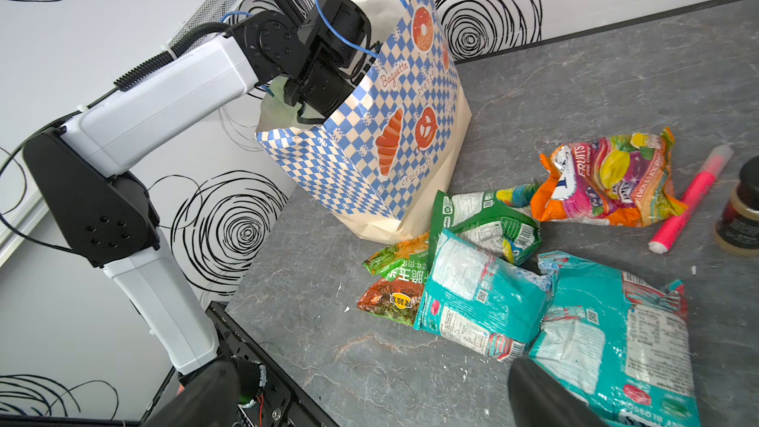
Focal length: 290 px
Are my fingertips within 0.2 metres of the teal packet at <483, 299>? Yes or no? no
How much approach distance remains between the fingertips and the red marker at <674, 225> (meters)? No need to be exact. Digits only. 0.20
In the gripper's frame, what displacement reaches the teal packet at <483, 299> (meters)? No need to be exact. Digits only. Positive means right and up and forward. (+0.13, -0.15, +0.19)
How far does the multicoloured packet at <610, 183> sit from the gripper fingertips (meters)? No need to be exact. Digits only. 0.38
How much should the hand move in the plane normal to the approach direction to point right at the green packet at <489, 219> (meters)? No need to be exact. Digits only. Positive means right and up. (+0.16, -0.10)
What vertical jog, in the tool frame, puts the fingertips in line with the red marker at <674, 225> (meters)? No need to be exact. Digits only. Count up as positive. -0.06
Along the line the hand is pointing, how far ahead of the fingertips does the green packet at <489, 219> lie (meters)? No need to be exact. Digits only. 0.27
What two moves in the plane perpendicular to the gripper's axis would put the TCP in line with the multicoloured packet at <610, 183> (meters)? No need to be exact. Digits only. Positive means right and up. (+0.28, -0.04)
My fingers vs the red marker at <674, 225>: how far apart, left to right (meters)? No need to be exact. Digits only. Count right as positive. +0.32
